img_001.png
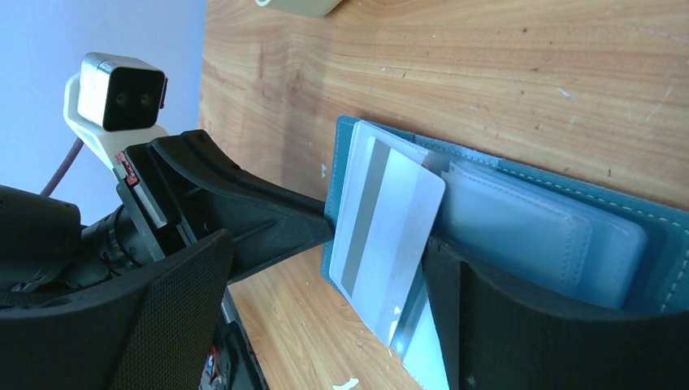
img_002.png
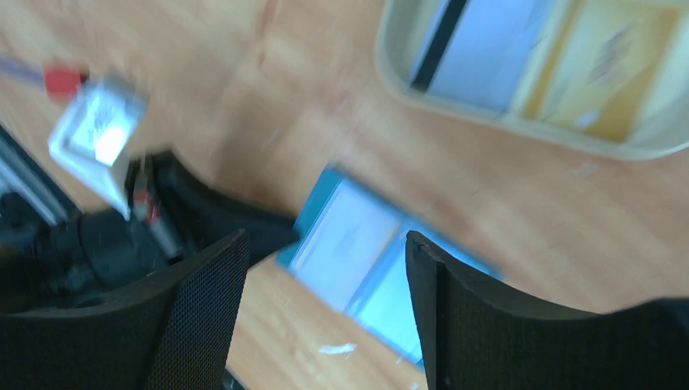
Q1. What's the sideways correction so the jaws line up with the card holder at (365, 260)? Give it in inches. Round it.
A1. Approximately 1 inch right.

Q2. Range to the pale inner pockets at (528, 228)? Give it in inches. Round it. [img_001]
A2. Around 4 inches.

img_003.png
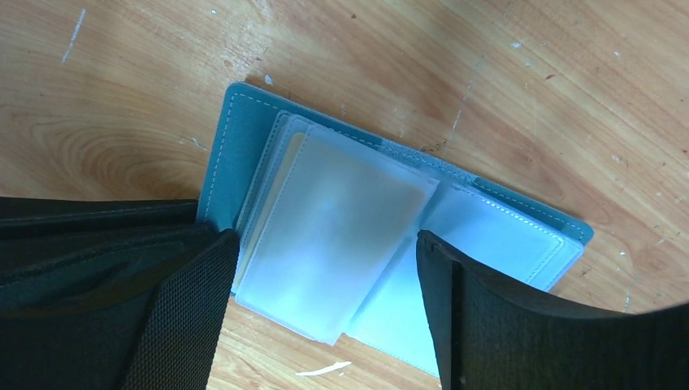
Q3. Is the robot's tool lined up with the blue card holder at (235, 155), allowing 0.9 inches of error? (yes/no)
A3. no

